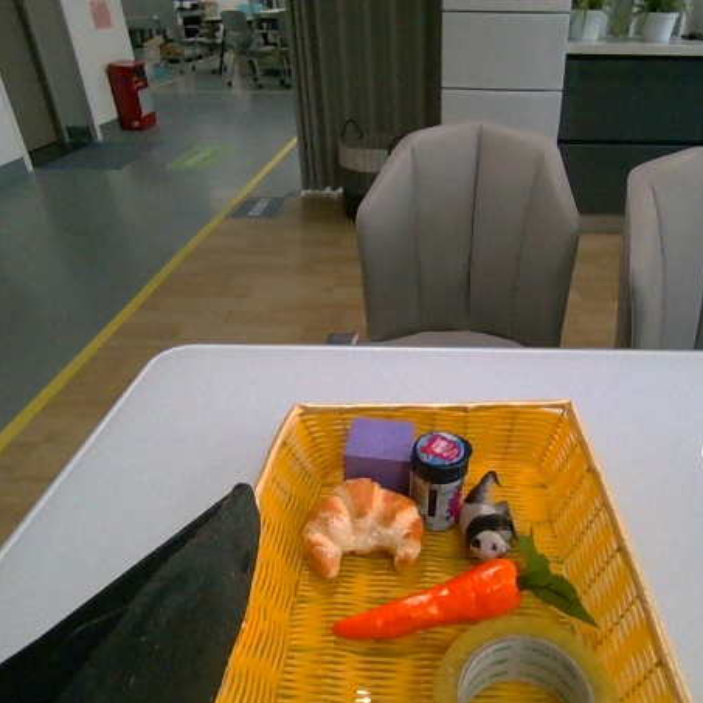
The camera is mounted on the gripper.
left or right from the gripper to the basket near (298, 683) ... left
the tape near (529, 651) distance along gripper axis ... 18.1 centimetres
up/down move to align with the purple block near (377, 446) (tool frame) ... down: 24.3 centimetres
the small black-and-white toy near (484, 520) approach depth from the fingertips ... 30.0 centimetres
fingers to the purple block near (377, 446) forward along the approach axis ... 35.4 centimetres
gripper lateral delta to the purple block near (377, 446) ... left: 6.5 centimetres
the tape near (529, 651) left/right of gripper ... right
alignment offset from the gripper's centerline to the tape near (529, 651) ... right: 4.6 centimetres, then down: 28.2 centimetres
